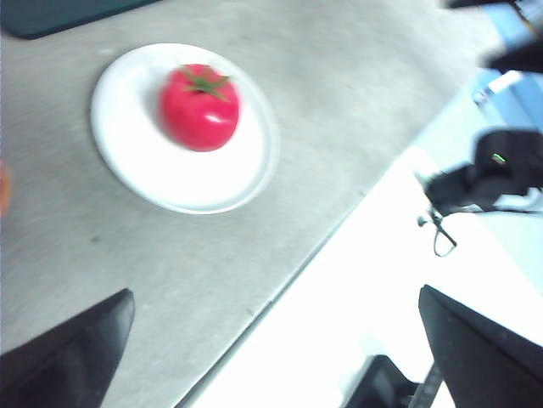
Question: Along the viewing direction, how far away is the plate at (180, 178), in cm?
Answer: Approximately 39cm.

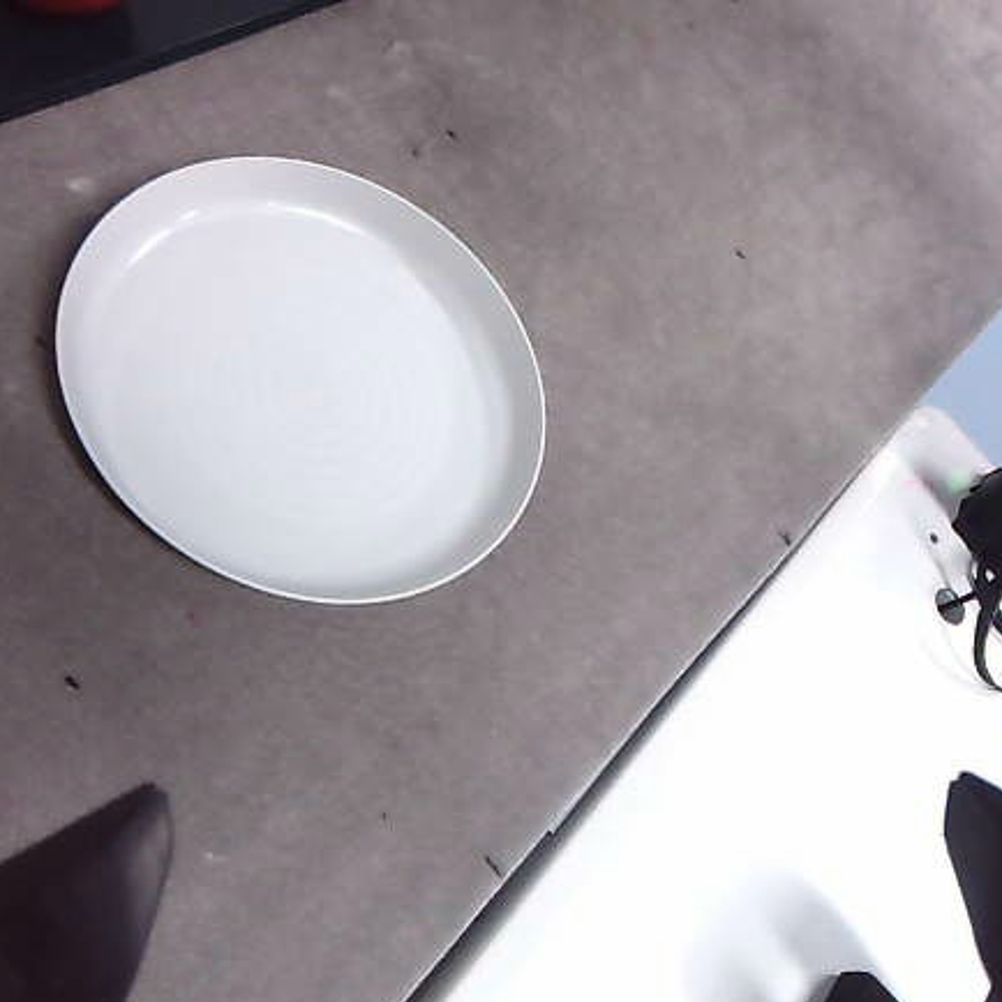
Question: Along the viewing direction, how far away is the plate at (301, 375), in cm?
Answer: Approximately 41cm.

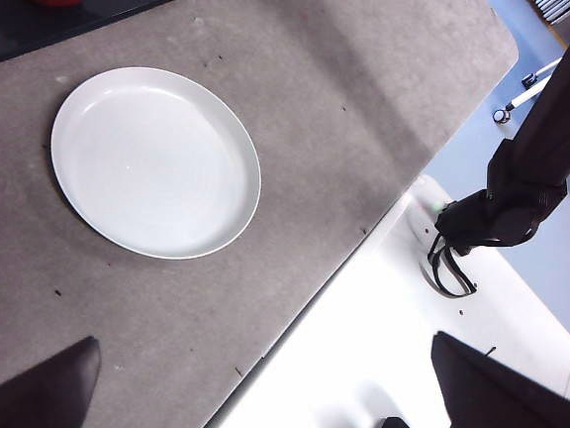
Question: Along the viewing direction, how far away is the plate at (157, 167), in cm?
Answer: Approximately 41cm.

